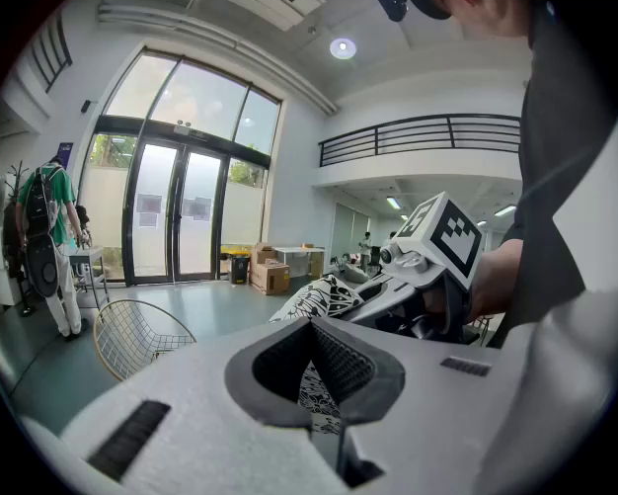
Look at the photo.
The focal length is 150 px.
Pick the nearer of the spot at pixel (230,195) and the spot at pixel (293,202). Answer: the spot at pixel (230,195)
Which sits further from the lens, the spot at pixel (344,258) or the spot at pixel (288,286)? Answer: the spot at pixel (344,258)
Which is more close to camera, the spot at pixel (413,187) or the spot at pixel (191,211)? Answer: the spot at pixel (191,211)
Give the 3D distance separating the spot at pixel (413,187) and the spot at pixel (344,258). Report lengths in centimetres. Answer: approximately 315 centimeters
Along the viewing direction, how far away is the spot at pixel (403,163) (centimetres)? Answer: approximately 221 centimeters
How far does the spot at pixel (403,163) sit from the spot at pixel (288,286) (centimetres)? Answer: approximately 316 centimeters
